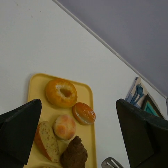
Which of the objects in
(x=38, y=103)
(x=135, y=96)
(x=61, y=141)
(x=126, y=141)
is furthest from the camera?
(x=135, y=96)

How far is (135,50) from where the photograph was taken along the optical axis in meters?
0.677

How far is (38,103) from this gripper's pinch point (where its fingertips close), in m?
0.042

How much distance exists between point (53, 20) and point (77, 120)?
1.184ft

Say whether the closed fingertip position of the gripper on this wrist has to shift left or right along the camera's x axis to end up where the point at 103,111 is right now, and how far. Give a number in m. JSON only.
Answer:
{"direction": "right", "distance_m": 0.077}

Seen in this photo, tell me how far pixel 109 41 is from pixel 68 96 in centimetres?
40.5

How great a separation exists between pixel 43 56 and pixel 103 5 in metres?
0.317

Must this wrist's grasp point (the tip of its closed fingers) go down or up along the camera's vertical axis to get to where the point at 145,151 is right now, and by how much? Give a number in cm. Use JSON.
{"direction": "down", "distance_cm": 2.2}

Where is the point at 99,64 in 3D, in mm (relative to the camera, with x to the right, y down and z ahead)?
(66, -81, 582)

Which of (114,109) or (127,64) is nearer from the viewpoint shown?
(114,109)

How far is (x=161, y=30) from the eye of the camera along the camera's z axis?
56.8cm

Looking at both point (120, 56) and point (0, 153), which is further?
point (120, 56)

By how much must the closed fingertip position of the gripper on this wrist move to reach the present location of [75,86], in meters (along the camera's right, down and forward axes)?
(-0.023, -0.010, 0.308)

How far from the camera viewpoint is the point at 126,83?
0.670 m

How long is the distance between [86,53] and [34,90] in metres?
0.271

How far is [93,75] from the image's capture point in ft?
1.759

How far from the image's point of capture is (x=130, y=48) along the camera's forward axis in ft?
2.225

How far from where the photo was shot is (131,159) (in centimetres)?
10.5

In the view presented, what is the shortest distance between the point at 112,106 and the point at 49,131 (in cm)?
30.2

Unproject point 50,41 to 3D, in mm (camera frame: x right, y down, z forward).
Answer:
(-111, -139, 454)

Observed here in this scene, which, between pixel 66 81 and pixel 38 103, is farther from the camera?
pixel 66 81

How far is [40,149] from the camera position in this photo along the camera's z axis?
0.308 m

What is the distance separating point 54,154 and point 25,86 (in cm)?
18.5

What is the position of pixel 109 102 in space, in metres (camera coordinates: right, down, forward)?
(0.103, 0.075, 0.548)

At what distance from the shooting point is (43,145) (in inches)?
11.71

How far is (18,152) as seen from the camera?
0.099 m

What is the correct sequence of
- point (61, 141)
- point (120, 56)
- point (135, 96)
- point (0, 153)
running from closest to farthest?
point (0, 153), point (61, 141), point (135, 96), point (120, 56)
